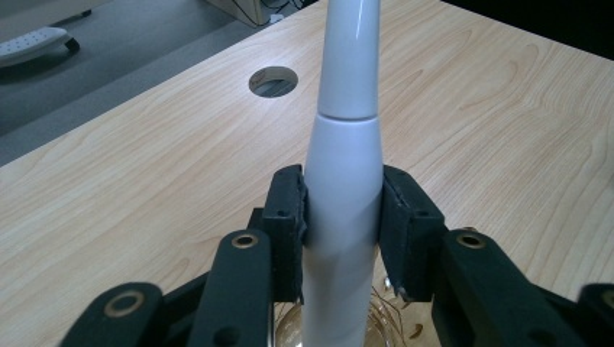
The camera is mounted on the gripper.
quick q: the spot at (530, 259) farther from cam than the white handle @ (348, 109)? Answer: Yes
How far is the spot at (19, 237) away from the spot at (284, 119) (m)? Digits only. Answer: 0.217
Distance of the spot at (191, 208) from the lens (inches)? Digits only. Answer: 9.1
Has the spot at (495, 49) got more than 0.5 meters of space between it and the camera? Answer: No
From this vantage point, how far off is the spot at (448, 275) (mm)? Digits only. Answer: 67
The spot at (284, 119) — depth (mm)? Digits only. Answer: 281
